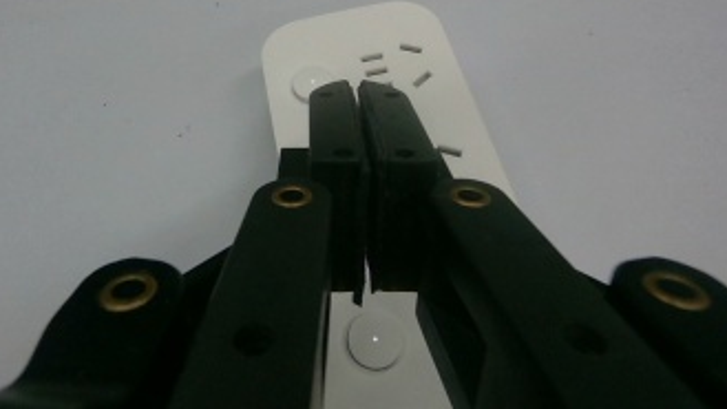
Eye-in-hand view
Q: Does a 3.6 cm opening suffice to grasp the round button @ <374, 337> across its width? (yes/no)
A: Yes
Q: Calculate the distance from the round button @ <374, 337> to the power strip @ <381, 43>. Give it in centimetres. A rough figure will do. Tell me briefly.
A: Best guess: 10 cm.
